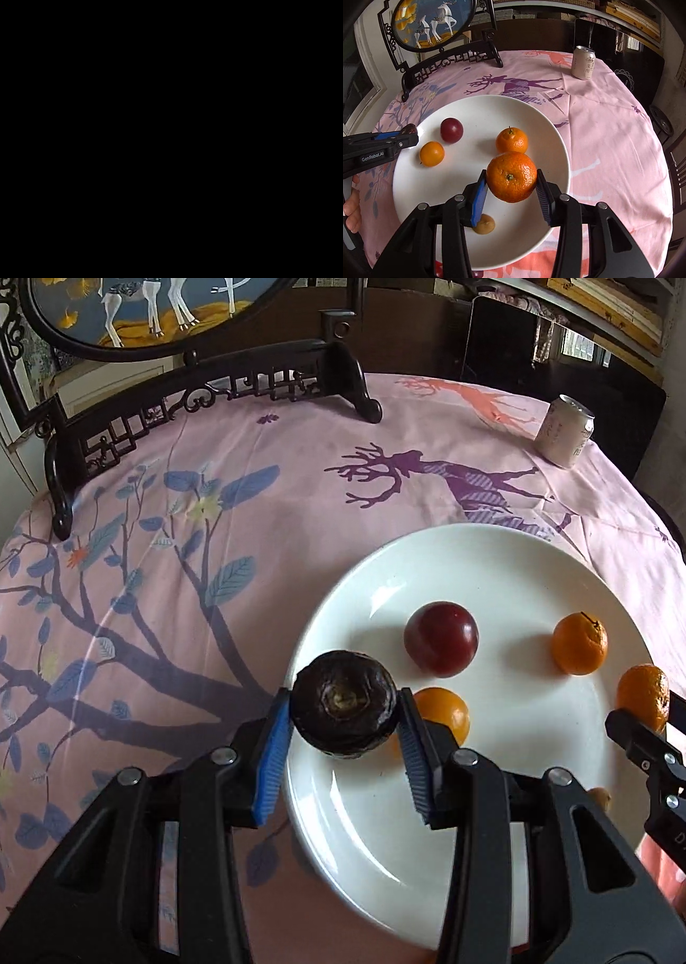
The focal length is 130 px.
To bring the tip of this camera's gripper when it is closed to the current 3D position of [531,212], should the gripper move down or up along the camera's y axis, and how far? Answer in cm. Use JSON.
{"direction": "down", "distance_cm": 4.3}

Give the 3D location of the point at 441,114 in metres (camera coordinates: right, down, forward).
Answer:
(-0.130, -0.047, 0.214)

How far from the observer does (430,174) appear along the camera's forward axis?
170 millimetres

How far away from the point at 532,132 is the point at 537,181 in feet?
0.305

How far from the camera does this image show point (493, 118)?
0.216 m

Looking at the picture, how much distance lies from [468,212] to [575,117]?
21.9cm

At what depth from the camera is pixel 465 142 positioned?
0.649 feet

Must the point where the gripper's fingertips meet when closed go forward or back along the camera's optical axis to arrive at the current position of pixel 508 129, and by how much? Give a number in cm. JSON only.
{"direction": "forward", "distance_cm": 3.2}

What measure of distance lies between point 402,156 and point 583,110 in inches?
13.24

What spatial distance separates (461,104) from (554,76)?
247 millimetres

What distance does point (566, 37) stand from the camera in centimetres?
70.0

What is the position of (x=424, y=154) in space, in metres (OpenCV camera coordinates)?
(-0.124, 0.021, 0.155)

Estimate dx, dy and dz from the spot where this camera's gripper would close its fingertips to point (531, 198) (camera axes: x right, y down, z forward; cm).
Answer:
(2.1, 3.2, 1.2)

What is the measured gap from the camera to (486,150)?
188 mm

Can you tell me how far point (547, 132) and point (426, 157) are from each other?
0.170 meters

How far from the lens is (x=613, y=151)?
0.551ft

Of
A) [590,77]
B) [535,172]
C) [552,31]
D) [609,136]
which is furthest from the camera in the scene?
[552,31]

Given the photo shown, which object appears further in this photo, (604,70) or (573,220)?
(604,70)

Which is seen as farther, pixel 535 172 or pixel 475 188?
pixel 535 172

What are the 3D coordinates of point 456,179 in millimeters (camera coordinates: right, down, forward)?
(-78, 55, 165)

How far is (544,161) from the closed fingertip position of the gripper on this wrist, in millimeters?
49

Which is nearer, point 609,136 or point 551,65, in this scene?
point 609,136

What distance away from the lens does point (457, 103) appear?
219mm

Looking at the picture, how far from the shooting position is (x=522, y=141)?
15.7cm

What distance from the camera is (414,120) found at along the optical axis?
0.262 meters

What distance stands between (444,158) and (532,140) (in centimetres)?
13.6

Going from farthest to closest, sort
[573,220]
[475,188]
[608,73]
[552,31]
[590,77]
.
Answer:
[552,31]
[608,73]
[590,77]
[475,188]
[573,220]
